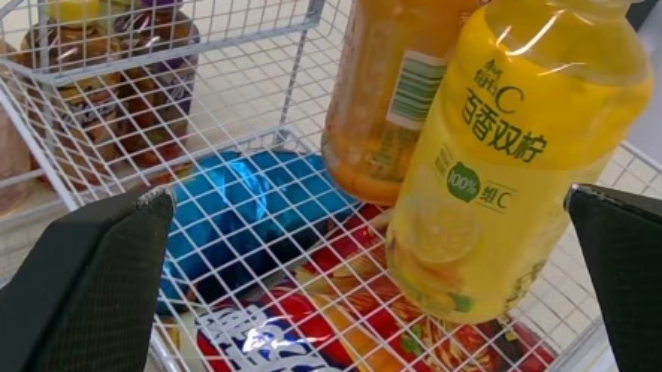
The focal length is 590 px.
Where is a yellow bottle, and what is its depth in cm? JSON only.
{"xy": [547, 82], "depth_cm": 17.2}
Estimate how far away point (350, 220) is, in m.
0.392
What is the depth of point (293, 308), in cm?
32.4
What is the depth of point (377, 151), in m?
0.269
